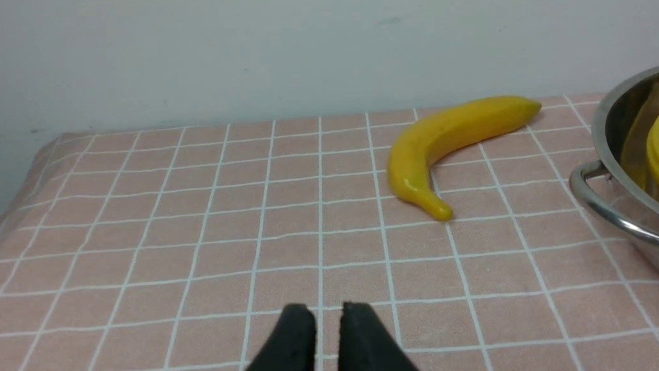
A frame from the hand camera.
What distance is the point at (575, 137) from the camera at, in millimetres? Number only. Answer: 494
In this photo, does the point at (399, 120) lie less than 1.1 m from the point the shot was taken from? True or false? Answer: true
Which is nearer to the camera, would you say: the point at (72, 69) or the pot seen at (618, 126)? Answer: pot seen at (618, 126)
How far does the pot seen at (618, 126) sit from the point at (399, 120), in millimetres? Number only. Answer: 200
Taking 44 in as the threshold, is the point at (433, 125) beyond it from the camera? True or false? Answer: false
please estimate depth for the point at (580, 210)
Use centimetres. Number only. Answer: 41.4
